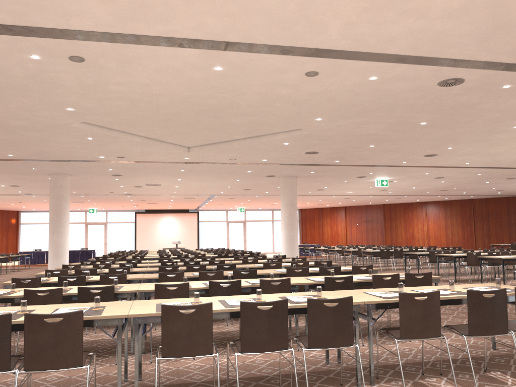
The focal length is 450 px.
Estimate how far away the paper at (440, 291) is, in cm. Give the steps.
Opposite edges: (415, 290), (454, 293)
Real span ≈ 43.7 cm
Span in the image = √((454 − 415)² + (293 − 290)²) = 39 px
Depth = focal length × real span / span in the image = 450 × 43.7 / 39 = 504.2 cm
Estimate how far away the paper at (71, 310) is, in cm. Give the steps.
Opposite edges: (51, 313), (91, 307)
Real span ≈ 38.3 cm
Span in the image = √((91 − 51)² + (313 − 307)²) = 40 px
Depth = focal length × real span / span in the image = 450 × 38.3 / 40 = 430.9 cm
